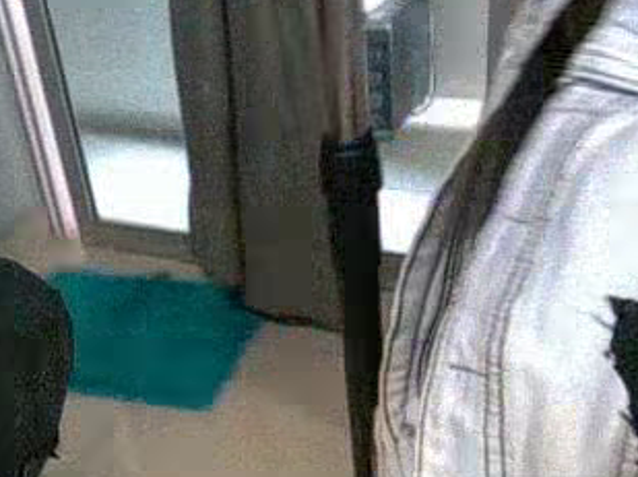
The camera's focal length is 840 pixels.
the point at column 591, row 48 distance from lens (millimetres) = 303
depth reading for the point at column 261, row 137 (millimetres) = 1188
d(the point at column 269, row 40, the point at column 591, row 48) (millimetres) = 843
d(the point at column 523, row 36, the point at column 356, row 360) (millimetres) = 236
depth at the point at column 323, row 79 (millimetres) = 424
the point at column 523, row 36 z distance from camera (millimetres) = 328
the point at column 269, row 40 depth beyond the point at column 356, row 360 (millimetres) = 607
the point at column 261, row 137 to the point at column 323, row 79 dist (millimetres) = 771
